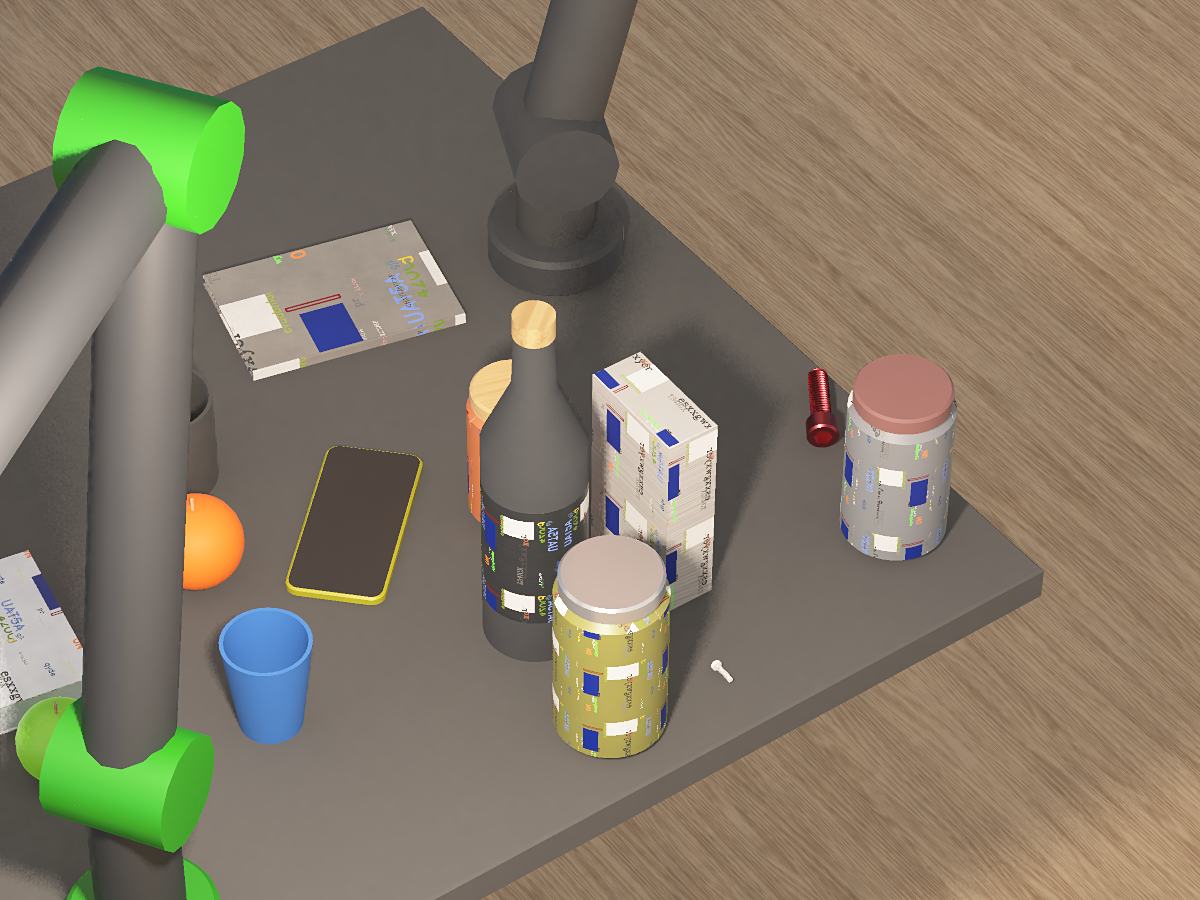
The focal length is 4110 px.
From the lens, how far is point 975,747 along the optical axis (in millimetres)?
4100

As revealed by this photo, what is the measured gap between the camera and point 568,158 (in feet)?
10.29

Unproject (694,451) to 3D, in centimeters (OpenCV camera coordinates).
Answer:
(6.6, 0.1, 288.2)

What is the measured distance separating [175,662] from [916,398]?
0.63 m

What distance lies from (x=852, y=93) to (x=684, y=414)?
6.575 ft

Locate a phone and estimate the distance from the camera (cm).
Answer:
(354,525), 303.0 cm

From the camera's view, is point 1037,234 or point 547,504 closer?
point 547,504

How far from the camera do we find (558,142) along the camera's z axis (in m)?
3.12

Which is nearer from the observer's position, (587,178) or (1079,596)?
(587,178)

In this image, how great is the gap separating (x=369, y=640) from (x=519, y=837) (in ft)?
0.71

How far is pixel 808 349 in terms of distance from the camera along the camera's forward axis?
4518mm

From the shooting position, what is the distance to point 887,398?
9.627ft

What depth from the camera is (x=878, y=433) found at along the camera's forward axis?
293.3 centimetres

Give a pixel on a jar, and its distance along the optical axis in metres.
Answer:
(898, 457), 2.938 metres

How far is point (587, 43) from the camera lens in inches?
121.28

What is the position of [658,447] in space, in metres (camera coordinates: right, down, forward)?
(0.041, -0.002, 2.875)

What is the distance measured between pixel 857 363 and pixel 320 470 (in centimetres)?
151.5

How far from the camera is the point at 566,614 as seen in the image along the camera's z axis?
9.167 ft

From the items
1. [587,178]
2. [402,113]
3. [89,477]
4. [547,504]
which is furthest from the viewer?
[402,113]
